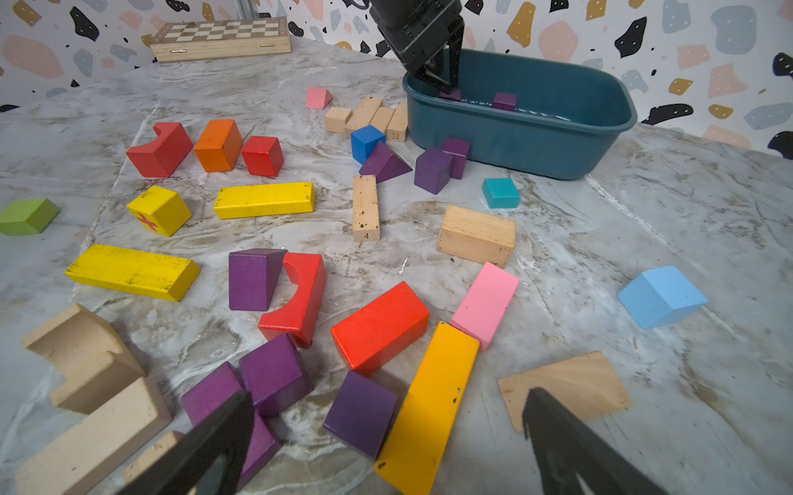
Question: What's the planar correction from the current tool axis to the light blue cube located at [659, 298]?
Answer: Right: 7 inches; down: 1 inch

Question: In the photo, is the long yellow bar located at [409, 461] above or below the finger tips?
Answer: Below

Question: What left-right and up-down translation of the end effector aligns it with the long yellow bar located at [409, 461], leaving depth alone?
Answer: Right: 0 inches; down: 3 inches

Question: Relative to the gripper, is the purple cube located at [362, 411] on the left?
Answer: Yes

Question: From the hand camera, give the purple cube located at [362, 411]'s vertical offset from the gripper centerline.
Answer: Down: 2 inches

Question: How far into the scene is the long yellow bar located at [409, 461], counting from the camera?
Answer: About 6 inches

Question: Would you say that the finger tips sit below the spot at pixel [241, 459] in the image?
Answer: No

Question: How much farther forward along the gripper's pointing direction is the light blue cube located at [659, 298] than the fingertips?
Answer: About 4 inches

